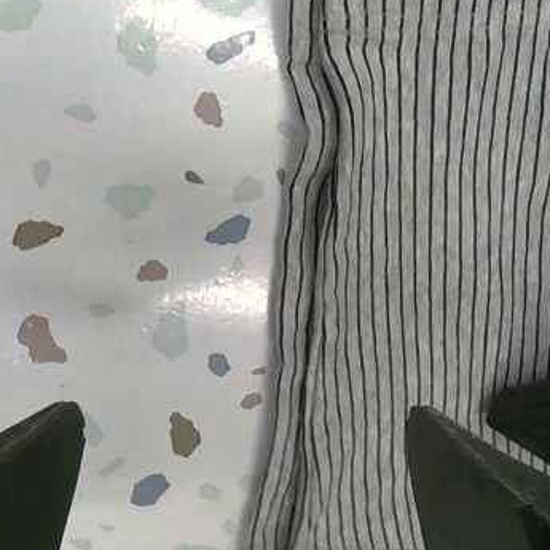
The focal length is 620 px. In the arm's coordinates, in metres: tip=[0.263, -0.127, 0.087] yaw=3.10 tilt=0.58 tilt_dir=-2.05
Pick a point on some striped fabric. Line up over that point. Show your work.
Striped fabric: pixel (517, 88)
Where the gripper would land: (193, 318)
Gap right in the picture ≈ 0.114 m
Gap up in the picture ≈ 0.078 m
Picture right, in the arm's axes = (cos(yaw), sin(yaw)) = (cos(3.10), sin(3.10)) = (-0.999, 0.042)
Picture up, in the arm's axes = (-sin(yaw), cos(yaw)) = (-0.042, -0.999)
Move = gap right × picture right + gap up × picture up = 0.114 × (-0.999, 0.042) + 0.078 × (-0.042, -0.999) = (-0.117, -0.073) m
Goal = tip + move = (0.263, -0.127) + (-0.117, -0.073) = (0.146, -0.200) m
Distance to move = √((-0.117)² + (-0.073)²) = 0.138 m
Lined up before moving (within 0.02 m)? 0.138 ≥ 0.02, so no
